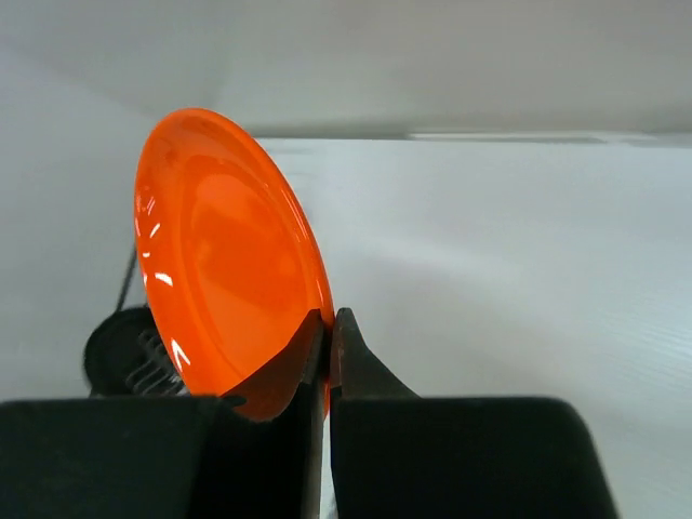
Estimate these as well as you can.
[request] Tell me how far into the scene the surface at (362, 322) sits, measured from the camera. Answer in mm.
[reply] I'd estimate 451mm.
[request] Which sits closer to the camera, the surface at (649, 98) or the surface at (477, 183), in this frame?
[reply] The surface at (649, 98), by the look of it.
[request] How much distance separates the camera from the surface at (175, 43)? Answer in mm.
[reply] Looks like 429mm.
[request] Tell me: the surface at (275, 267) or the surface at (12, 385), which is nearer the camera?
[reply] The surface at (275, 267), by the look of it.
[request] Compute the depth of the surface at (102, 172) in camera coordinates. Answer in mm.
[reply] It's roughly 738mm from the lens.
[request] distance from the surface at (477, 183) to the surface at (12, 385)? Answer in mm.
[reply] Looks like 806mm.
[request] Length of the straight line joining the surface at (175, 43) and the surface at (649, 98)? Answer in mm.
[reply] ~418mm
